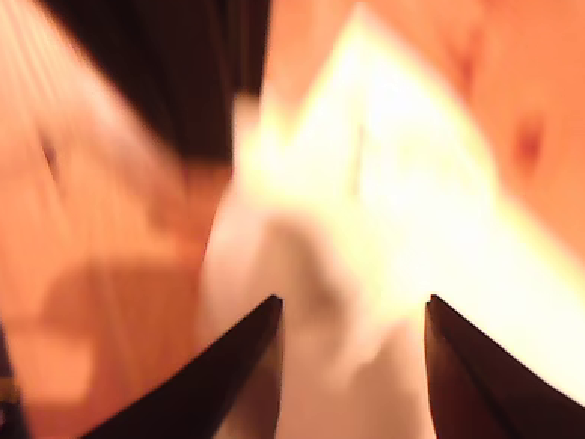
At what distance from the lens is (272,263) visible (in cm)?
36.8

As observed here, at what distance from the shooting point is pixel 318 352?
355mm

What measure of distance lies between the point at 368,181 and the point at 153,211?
11.9 cm

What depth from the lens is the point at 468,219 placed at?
38.1cm

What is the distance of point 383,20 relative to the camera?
419 mm

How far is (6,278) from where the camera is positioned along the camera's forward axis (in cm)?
35.9

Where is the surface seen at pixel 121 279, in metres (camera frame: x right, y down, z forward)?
(-0.087, 0.030, 0.362)

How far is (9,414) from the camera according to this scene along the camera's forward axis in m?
0.950

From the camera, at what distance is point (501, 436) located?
8.7 cm

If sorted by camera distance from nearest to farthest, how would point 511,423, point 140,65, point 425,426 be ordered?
point 511,423 < point 140,65 < point 425,426

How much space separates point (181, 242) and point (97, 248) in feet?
0.139

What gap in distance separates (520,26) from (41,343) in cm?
33.2

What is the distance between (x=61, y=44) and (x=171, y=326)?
0.577ft

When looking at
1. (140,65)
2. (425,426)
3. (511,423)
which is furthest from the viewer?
(425,426)

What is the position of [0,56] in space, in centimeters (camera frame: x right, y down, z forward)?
(-16.4, -9.2, 39.6)

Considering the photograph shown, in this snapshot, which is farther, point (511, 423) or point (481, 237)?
point (481, 237)

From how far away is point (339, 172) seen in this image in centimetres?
38.6

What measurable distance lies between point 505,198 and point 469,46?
0.334ft

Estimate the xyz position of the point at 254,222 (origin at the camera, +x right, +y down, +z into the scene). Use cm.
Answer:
(-2.1, 0.2, 37.5)

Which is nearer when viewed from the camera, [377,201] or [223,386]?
[223,386]

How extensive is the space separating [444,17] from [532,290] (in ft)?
0.585

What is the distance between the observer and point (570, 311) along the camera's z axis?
369 millimetres

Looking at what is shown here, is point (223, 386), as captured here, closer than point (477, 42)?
Yes
